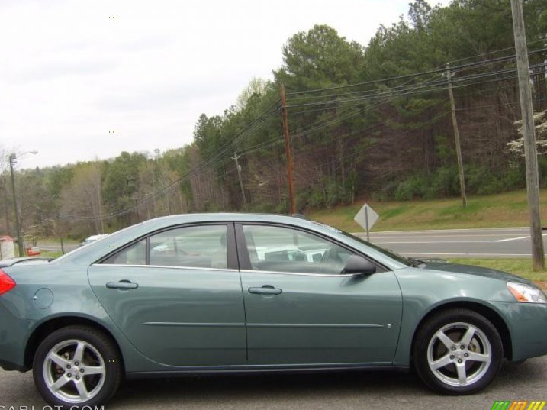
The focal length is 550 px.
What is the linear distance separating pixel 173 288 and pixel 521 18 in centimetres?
1142

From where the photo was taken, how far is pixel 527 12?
36.8 meters

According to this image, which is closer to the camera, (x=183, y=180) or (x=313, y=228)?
(x=313, y=228)

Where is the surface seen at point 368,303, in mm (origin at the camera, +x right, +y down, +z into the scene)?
(713, 737, 4134)

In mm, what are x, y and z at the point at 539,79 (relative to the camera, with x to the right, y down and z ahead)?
(20514, -9645, 42937)

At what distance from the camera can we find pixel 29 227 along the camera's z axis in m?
65.9

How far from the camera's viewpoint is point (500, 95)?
44035 millimetres

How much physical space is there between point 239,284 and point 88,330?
1185 mm

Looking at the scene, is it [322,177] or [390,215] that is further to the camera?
[322,177]

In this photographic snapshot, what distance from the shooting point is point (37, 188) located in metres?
78.4

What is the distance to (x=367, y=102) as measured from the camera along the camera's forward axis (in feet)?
176

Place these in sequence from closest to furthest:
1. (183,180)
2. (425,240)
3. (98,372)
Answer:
(98,372) → (425,240) → (183,180)

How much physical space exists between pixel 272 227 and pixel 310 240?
0.32 m

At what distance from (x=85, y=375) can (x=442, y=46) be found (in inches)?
1782

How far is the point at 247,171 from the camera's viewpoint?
6953cm

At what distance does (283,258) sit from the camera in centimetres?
434

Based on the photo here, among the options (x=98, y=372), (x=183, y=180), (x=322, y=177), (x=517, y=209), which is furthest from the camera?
(x=183, y=180)

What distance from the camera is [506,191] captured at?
43251mm

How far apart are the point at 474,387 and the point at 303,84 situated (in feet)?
174

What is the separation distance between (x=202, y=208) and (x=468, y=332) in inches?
2902

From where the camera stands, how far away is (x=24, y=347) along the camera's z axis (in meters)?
4.08

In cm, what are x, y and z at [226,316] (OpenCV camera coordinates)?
(-35, 83, 408)

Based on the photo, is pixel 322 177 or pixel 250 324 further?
pixel 322 177
